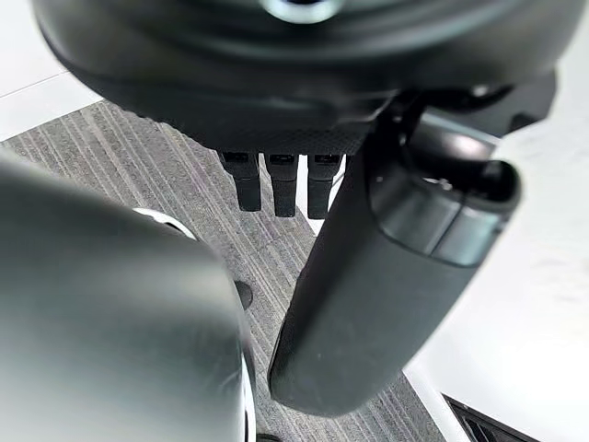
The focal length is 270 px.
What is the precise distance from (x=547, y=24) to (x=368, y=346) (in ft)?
0.21

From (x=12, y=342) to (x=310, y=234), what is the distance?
0.61 m

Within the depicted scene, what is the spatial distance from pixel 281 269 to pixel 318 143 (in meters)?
0.55

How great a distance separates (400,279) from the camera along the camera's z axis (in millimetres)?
48

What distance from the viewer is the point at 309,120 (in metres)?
0.06

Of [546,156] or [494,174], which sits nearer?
[494,174]

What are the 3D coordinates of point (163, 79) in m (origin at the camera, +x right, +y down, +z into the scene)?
(-0.025, -0.027, 0.048)

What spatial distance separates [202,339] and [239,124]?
0.04 m

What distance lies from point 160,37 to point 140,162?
2.126ft

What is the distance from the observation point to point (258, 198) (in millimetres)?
165

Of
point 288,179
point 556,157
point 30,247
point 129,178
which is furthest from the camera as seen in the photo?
point 129,178

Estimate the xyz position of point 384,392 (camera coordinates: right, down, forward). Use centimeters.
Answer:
(17.4, 35.4, 60.8)

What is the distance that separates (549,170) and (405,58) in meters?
0.20

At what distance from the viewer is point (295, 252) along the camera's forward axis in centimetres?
62.5

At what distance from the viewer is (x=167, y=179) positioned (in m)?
0.59

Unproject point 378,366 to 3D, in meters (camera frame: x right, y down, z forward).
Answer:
(0.016, 0.029, 0.060)

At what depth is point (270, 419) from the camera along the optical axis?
547 millimetres

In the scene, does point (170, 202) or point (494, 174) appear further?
point (170, 202)

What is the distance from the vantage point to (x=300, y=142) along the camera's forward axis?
7.1cm

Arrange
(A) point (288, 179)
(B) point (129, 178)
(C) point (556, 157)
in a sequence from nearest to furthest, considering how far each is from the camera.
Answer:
(A) point (288, 179)
(C) point (556, 157)
(B) point (129, 178)

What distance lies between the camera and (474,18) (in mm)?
36

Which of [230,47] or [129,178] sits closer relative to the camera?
[230,47]

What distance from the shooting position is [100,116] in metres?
0.58
